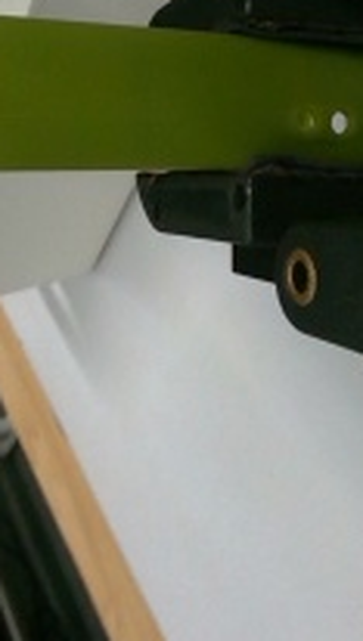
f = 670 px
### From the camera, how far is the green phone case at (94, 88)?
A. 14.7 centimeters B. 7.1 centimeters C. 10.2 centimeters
B

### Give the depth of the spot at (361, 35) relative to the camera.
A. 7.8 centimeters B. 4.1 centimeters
A

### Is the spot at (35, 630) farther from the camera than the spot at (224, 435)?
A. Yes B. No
A

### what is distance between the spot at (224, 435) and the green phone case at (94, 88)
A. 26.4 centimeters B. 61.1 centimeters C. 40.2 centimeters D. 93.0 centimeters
A

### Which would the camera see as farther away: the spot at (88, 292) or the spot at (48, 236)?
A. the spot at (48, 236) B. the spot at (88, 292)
B

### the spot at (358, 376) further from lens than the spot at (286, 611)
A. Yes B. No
B

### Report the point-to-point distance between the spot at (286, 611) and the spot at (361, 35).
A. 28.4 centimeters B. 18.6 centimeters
A

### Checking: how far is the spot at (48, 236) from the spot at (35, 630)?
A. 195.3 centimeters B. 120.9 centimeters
A

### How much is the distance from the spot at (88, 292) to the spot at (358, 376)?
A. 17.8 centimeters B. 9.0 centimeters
A

